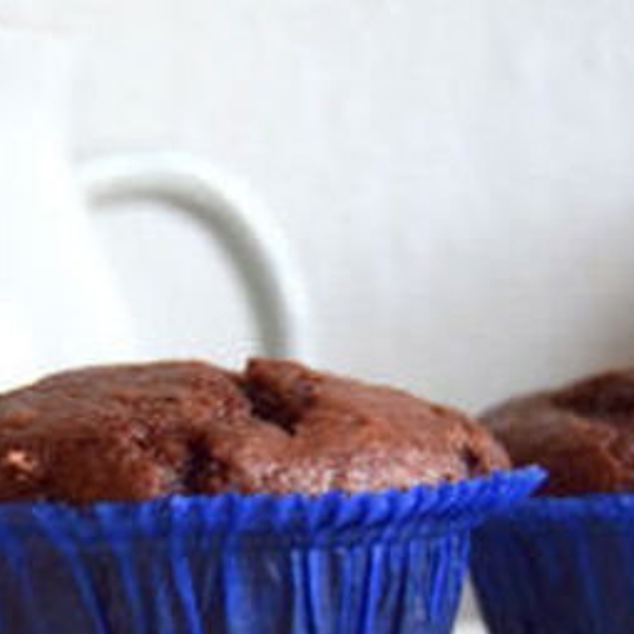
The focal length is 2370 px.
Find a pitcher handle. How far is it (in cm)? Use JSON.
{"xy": [225, 225], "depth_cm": 36.4}
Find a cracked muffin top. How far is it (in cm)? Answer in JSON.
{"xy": [180, 438], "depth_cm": 27.1}
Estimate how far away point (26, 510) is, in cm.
26.6
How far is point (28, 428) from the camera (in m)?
0.274
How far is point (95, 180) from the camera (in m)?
0.361
